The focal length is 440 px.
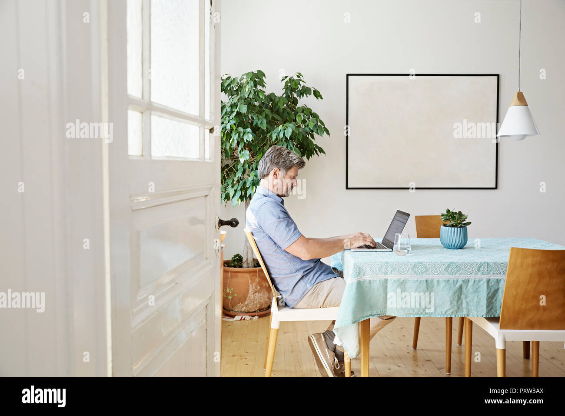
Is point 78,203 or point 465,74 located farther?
point 465,74

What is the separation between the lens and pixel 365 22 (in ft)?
13.4

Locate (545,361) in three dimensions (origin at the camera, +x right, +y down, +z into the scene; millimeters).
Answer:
(1685, 983, 2816)

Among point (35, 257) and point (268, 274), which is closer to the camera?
point (35, 257)

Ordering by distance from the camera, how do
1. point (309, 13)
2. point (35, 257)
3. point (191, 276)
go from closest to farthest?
point (35, 257)
point (191, 276)
point (309, 13)

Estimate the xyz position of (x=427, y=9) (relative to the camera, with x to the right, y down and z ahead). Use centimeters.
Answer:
(135, -185, 410)

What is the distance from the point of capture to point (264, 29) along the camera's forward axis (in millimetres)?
4070

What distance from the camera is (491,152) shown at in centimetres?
419

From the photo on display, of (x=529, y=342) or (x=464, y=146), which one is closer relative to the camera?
(x=529, y=342)

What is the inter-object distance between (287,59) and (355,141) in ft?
3.25

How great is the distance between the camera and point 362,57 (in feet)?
13.4

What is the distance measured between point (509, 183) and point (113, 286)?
4.30 metres

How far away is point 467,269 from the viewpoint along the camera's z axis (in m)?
2.13

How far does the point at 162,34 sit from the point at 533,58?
4.23 meters

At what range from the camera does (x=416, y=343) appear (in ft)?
10.0

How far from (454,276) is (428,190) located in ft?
7.26

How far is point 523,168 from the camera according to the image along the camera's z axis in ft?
13.9

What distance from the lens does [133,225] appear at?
0.85m

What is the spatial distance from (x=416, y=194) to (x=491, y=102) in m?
1.10

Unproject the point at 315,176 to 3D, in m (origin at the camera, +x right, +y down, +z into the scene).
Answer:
(0.32, -0.30, 4.18)

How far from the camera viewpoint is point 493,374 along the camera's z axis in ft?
8.61

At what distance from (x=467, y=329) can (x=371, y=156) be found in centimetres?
203
